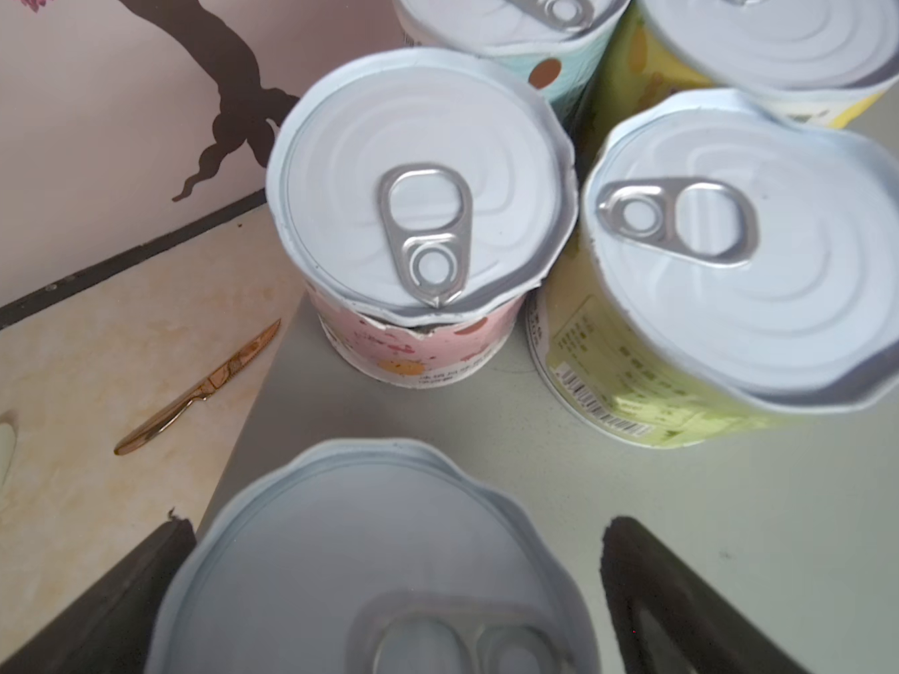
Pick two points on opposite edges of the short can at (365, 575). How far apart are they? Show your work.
Actual size ≈ 6.7 cm
Edges: (175, 575), (569, 575)
Apparent size = 569 - 175 = 394 px
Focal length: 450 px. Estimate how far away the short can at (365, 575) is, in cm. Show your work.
Depth = focal length · actual size / apparent size = 450 · 6.7 / 394 = 7.7 cm
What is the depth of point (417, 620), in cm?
7.5
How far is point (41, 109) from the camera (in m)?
0.431
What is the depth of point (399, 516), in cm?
8.1
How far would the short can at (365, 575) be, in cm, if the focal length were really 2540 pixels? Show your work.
Depth = focal length · actual size / apparent size = 2540 · 6.7 / 394 = 43.2 cm
